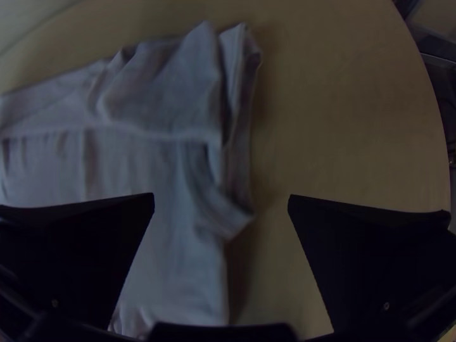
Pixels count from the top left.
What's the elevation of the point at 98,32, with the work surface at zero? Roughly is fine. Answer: approx. 0 inches
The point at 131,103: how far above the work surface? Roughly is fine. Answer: approx. 1 inch
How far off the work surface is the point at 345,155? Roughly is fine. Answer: approx. 0 inches
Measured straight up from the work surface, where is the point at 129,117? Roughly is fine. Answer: approx. 1 inch
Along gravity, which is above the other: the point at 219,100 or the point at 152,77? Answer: the point at 219,100
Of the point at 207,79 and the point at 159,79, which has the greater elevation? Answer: the point at 207,79
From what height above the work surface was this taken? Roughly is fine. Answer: approx. 9 inches
